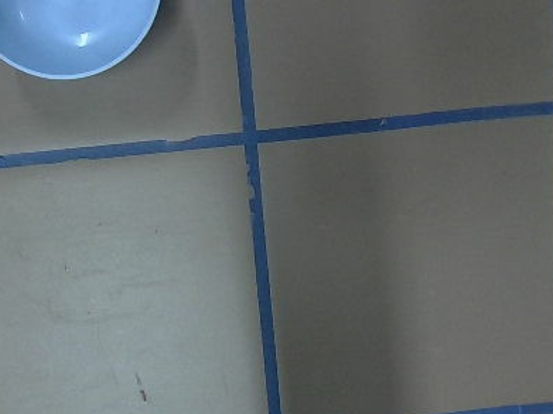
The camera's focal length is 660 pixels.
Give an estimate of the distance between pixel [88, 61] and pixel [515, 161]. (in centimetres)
Somewhere around 33.2 centimetres.
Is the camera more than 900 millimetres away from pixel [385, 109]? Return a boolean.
False
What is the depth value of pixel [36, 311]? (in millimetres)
Somewhere near 501 millimetres.
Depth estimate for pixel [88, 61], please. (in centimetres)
Approximately 46.3 centimetres.
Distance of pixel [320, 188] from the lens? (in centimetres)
Its depth is about 51.3 centimetres.
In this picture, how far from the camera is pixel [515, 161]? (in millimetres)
Around 525 millimetres.
